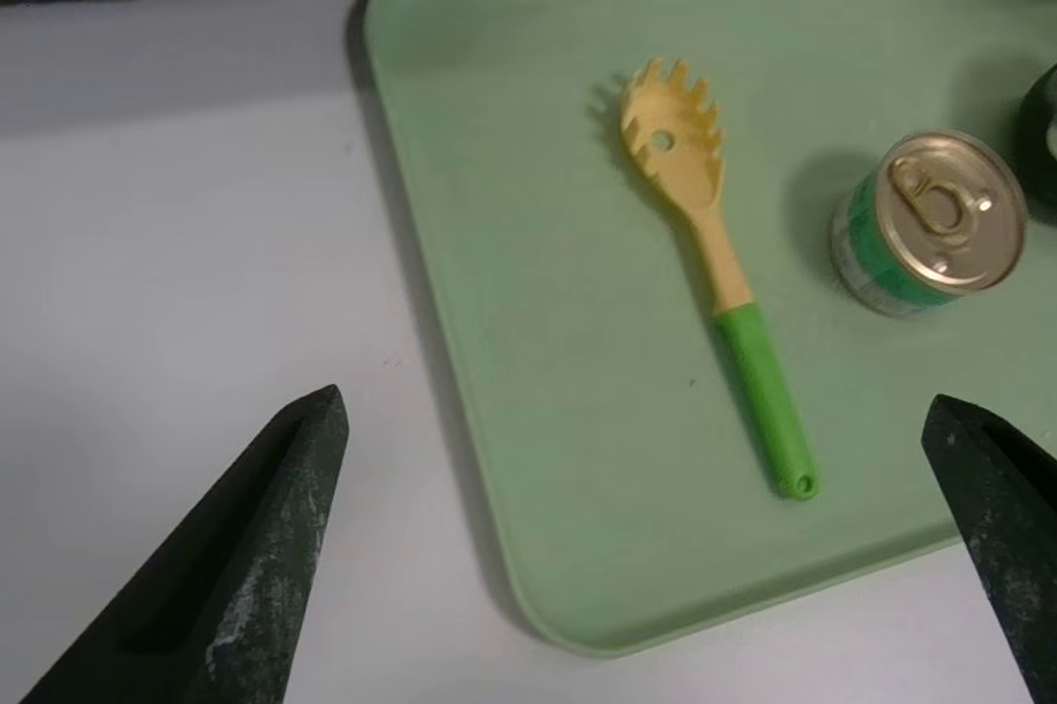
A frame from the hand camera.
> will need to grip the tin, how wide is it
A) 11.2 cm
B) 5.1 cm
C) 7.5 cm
C) 7.5 cm
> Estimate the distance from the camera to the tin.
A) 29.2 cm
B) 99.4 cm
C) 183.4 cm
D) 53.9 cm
A) 29.2 cm
